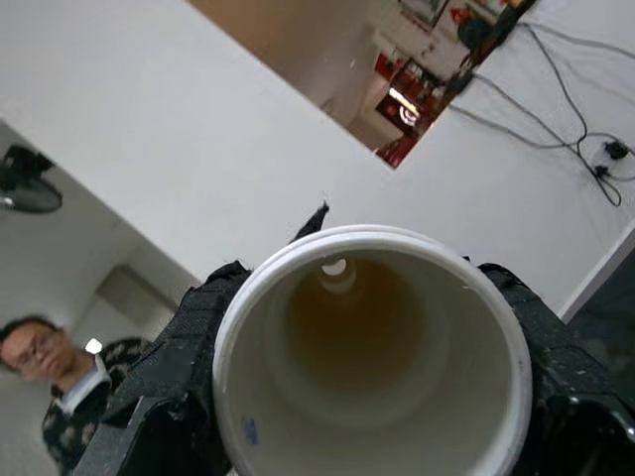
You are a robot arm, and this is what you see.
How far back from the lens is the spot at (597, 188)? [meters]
Maybe 1.235m.

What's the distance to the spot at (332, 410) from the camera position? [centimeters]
Roughly 9.3cm.

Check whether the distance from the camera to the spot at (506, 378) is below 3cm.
Nope

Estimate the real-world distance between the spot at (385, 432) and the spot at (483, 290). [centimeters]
That's roughly 4.1cm.

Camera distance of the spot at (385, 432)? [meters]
Depth: 0.084m.

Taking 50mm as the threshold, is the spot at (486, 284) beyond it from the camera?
Yep

